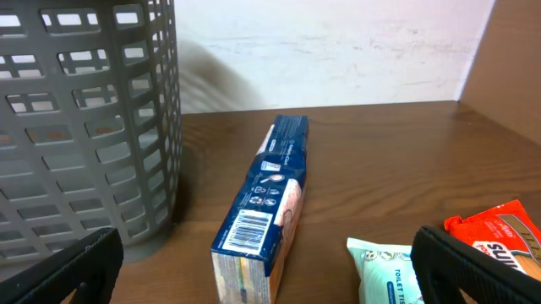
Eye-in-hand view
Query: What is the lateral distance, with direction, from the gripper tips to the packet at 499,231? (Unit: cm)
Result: 23cm to the right
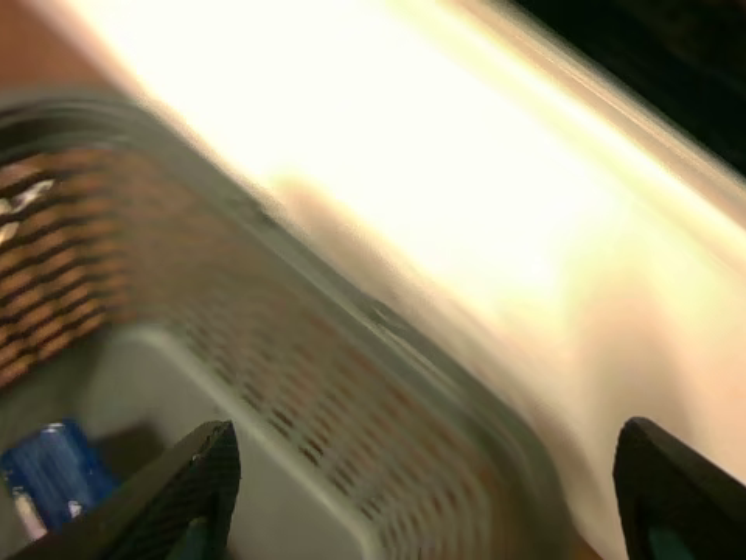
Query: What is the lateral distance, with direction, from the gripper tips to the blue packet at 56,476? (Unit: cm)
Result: 28cm to the left
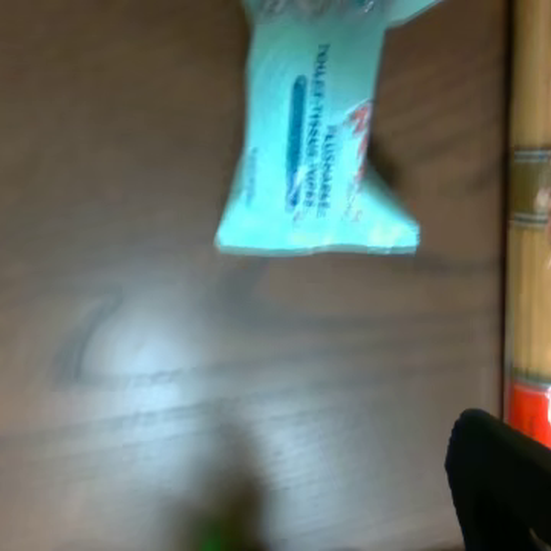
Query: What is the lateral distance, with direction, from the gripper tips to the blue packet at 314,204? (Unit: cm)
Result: 4cm to the right
